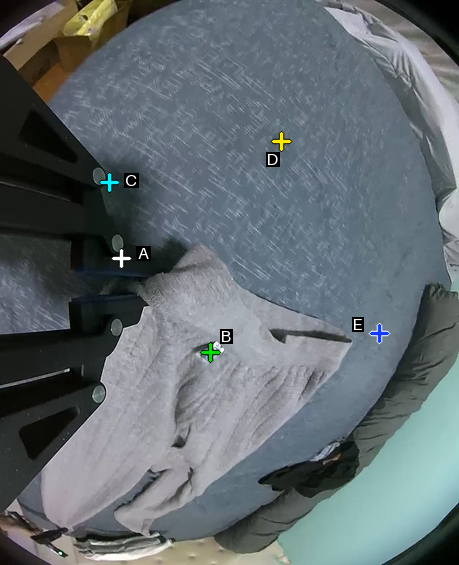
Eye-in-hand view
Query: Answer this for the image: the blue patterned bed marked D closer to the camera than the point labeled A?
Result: no
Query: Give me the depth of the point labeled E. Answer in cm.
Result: Depth: 41.1 cm.
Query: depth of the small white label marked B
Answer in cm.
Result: The camera is 21.4 cm from the small white label marked B.
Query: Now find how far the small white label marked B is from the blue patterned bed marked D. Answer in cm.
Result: Straight line: 23.0 cm.
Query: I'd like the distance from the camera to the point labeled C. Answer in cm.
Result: The point labeled C sits about 14.6 cm away.
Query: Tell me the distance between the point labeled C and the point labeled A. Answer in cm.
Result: Roughly 10.5 cm.
